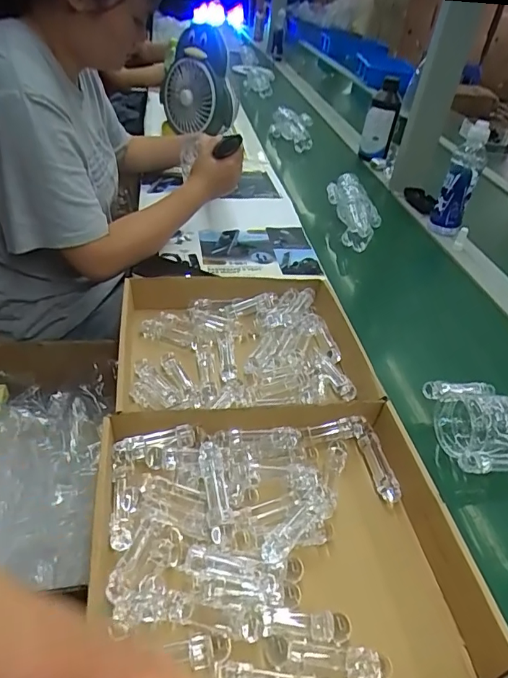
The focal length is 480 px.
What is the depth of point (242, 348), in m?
0.62
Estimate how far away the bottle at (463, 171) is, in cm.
104.5
